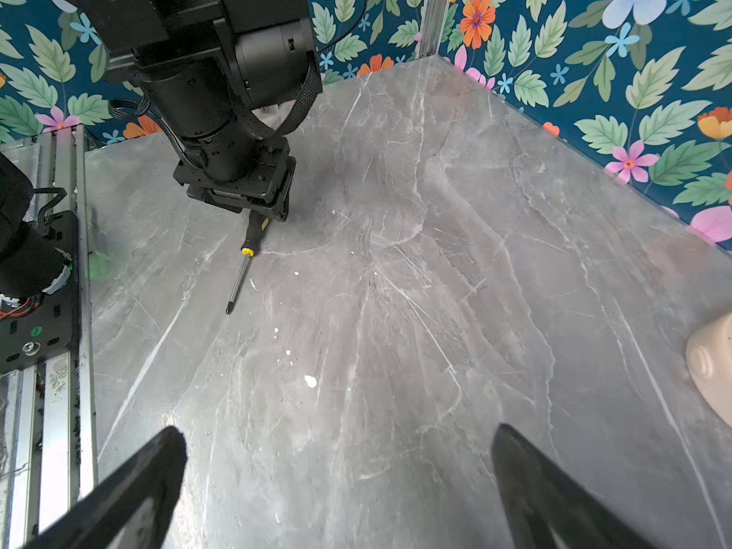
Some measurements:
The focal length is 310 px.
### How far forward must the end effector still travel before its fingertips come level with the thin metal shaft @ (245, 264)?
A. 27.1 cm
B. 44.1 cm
A

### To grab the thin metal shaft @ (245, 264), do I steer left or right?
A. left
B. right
A

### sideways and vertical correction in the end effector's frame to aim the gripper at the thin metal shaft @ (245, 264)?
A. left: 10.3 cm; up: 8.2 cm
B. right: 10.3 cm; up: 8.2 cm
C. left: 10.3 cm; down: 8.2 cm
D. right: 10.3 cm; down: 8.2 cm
C

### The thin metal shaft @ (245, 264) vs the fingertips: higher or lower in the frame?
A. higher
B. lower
A

